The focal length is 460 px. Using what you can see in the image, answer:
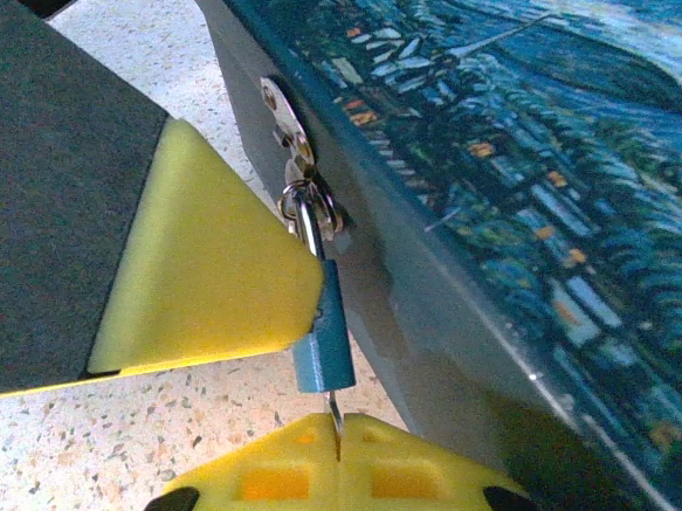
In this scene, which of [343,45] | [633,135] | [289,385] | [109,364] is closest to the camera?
[109,364]

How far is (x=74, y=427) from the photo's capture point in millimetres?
145

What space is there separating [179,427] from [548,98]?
5.17 inches

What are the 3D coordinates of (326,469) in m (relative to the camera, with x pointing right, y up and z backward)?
(-0.002, -0.032, -0.068)

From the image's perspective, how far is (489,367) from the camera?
0.066 metres

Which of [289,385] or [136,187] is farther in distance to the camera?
[289,385]

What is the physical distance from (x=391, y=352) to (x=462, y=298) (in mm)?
51

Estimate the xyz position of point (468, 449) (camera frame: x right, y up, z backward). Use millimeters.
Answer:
(25, -38, -90)

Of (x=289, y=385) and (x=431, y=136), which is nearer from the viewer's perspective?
(x=431, y=136)

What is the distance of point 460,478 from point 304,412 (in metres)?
0.076

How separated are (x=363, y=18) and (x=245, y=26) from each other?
0.026 meters

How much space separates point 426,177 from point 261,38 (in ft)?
0.173

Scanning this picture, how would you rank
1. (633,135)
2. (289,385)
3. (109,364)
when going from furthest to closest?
(289,385)
(633,135)
(109,364)

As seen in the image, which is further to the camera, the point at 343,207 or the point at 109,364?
the point at 343,207

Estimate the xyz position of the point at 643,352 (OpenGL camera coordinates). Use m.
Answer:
(0.037, -0.012, -0.056)

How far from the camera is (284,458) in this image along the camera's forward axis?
0.234 feet

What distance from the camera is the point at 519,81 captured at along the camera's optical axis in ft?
0.277

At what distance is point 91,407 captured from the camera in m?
0.148

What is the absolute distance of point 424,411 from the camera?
10.7 centimetres

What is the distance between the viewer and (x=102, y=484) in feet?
0.436

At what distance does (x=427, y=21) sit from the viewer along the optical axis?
0.328ft

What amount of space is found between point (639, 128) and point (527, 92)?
0.019 m

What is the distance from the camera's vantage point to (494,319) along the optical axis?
0.060 m
